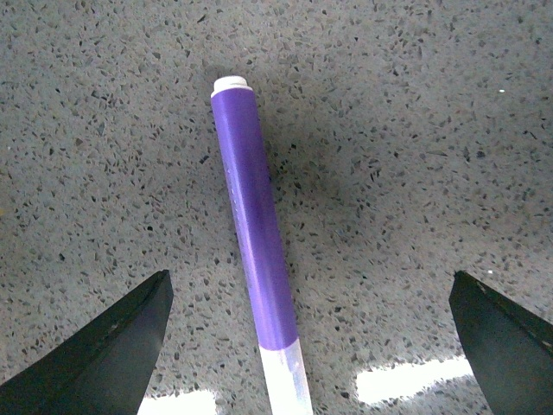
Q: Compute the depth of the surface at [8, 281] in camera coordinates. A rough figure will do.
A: 5in.
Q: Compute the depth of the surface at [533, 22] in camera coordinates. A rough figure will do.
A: 5in.
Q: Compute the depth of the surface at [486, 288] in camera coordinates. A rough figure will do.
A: 4in.
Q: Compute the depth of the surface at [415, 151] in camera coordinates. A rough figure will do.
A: 5in.
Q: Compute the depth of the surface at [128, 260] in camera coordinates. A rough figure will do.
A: 5in.
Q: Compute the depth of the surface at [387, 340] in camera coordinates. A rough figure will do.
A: 5in.
